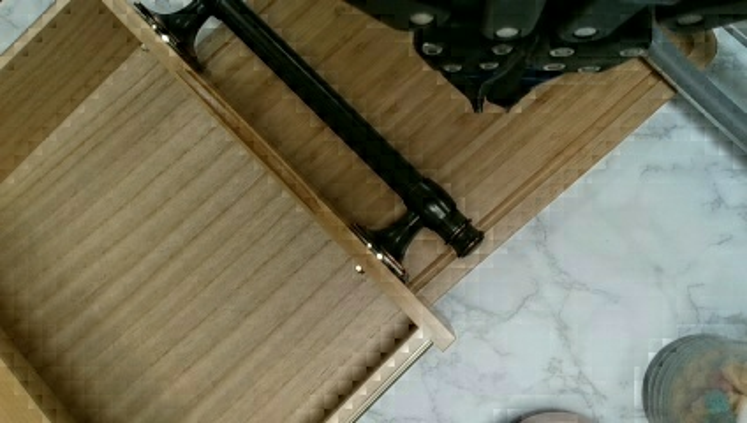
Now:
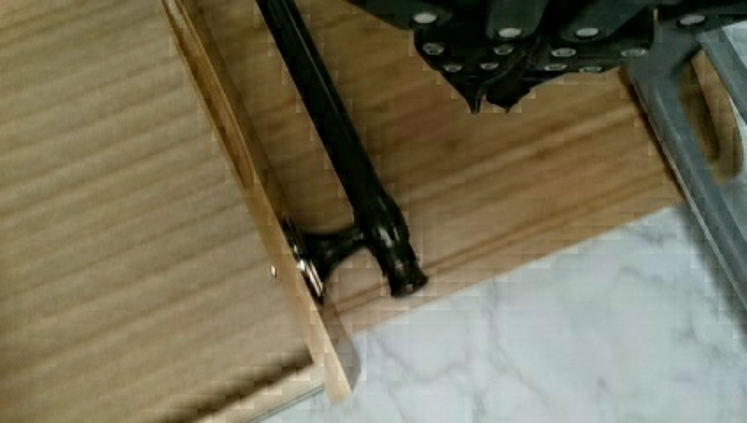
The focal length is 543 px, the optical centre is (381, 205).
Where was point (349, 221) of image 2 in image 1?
[402, 210]
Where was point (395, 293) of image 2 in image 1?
[462, 254]
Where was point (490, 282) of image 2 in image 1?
[535, 220]
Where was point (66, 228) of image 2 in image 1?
[173, 298]
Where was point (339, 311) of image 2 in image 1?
[417, 286]
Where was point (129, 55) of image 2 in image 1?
[171, 141]
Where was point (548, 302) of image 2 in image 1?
[590, 219]
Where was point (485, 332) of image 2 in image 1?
[545, 262]
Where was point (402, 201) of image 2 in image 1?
[438, 179]
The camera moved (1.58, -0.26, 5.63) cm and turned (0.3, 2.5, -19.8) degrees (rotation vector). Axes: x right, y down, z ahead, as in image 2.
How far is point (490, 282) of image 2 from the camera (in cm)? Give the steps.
Same point in image 1: (535, 220)
Lens distortion: small
Corrected for the turn = (535, 220) rotated by (-0.3, -2.5, 19.8) degrees = (496, 269)
Shift in y = 269 - 282 = -13 px
Pixels from centre = 269 - 205 = 64 px
Depth = (focal length · move down - pixels from centre · move ahead) / shift = (543 · (-0.26) - 64 · 5.63) / (-13) = (-141.18 - 360.32) / (-13) = -501.5 / (-13) = 38.6 cm
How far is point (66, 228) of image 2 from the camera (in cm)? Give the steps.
Same point in image 1: (173, 298)
Lens distortion: small
Corrected for the turn = (173, 298) rotated by (-0.3, -2.5, 19.8) degrees = (125, 221)
Shift in x = 125 - 66 = 59 px
Pixels from centre = 125 - 381 = -256 px
Depth = (focal length · move right - pixels from centre · move ahead) / shift = (543 · 1.58 - (-256) · 5.63) / 59 = (857.94 - (-1441.28)) / 59 = 2299.22 / 59 = 39.0 cm
